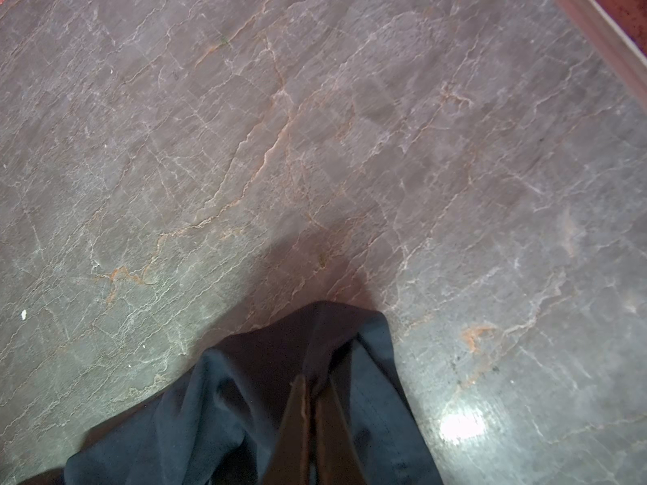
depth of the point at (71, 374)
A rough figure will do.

Its depth is about 0.21 meters.

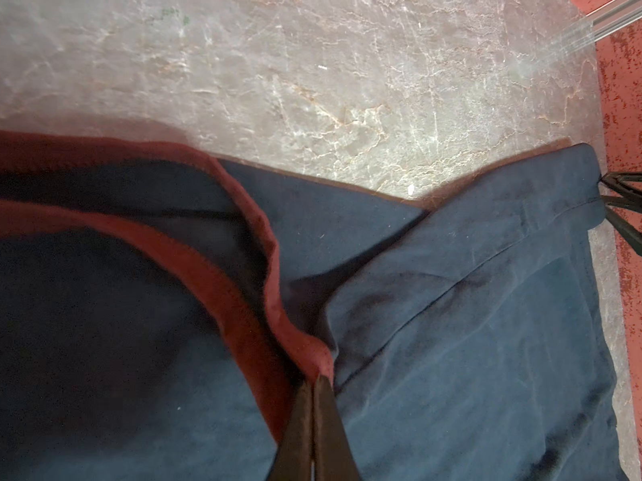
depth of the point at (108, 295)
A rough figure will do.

Its depth is about 0.10 meters.

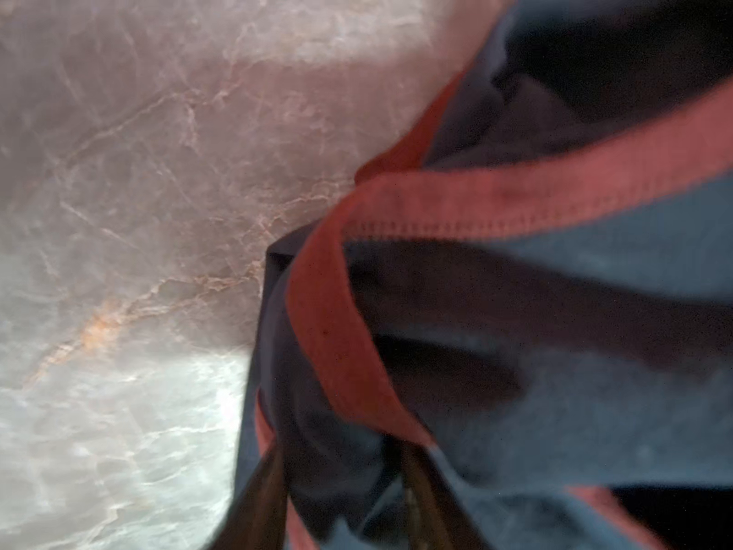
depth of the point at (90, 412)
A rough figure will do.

Its depth is about 0.12 meters.

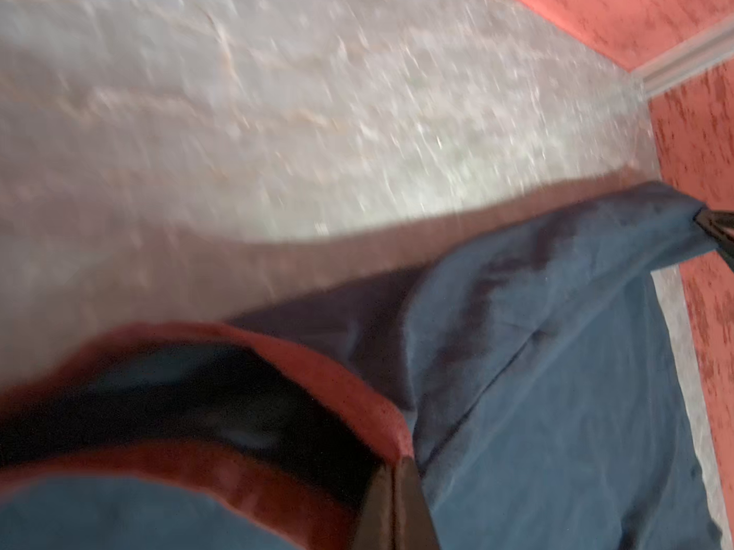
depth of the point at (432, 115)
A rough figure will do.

Its depth is about 0.24 meters.

